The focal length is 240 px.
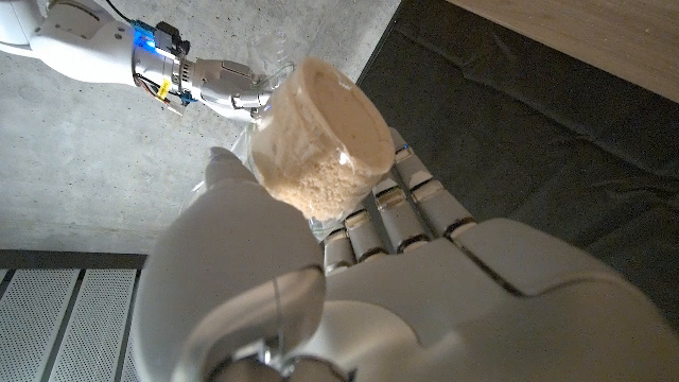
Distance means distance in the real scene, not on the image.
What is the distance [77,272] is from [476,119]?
5.453 feet

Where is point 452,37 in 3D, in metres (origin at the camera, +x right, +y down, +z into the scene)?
(0.310, -0.385, 0.620)

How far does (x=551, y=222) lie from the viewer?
1.274 ft

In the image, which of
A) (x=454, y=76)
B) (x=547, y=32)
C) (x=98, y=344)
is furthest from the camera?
(x=98, y=344)

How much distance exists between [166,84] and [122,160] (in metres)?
0.807

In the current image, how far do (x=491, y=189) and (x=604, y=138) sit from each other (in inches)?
6.38

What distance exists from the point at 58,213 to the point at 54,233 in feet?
0.410

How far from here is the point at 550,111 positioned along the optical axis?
1.382ft

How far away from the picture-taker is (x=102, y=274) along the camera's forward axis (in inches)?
44.15

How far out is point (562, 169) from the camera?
39.0 cm

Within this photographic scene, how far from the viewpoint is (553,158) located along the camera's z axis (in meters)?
0.404

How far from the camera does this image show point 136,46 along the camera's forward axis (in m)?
0.316

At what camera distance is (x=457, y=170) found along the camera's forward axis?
20.99 inches

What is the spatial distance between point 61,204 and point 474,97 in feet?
4.874

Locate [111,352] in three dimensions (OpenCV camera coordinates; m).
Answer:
(-0.923, 0.594, 0.980)

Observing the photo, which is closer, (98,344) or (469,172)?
(469,172)

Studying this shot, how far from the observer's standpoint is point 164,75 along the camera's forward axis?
0.336 m

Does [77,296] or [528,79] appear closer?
[528,79]

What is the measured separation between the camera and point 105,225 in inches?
42.10

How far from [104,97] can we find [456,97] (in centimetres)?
105.5

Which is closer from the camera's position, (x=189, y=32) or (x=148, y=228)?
(x=189, y=32)

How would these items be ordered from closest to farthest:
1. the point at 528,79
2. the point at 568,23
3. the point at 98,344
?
the point at 568,23
the point at 528,79
the point at 98,344

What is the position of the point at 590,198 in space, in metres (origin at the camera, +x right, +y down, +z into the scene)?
(0.389, 0.002, 0.358)
